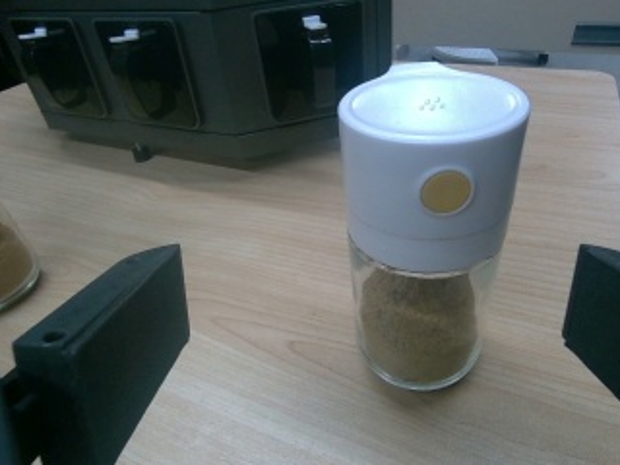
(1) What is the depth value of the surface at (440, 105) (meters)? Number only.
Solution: 0.138
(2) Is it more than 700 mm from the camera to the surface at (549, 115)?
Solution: nope
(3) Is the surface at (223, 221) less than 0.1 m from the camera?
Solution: nope
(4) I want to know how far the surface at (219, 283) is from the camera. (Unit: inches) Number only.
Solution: 11.4
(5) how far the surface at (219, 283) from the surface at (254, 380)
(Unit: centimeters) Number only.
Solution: 8.4
